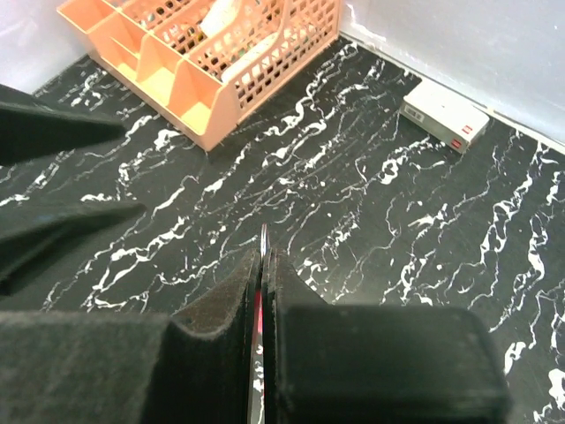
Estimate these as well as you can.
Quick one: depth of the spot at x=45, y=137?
0.177 m
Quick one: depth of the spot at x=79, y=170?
0.529 m
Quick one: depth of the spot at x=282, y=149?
0.522 m
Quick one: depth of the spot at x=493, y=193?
0.475 m
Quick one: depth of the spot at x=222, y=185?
0.504 m
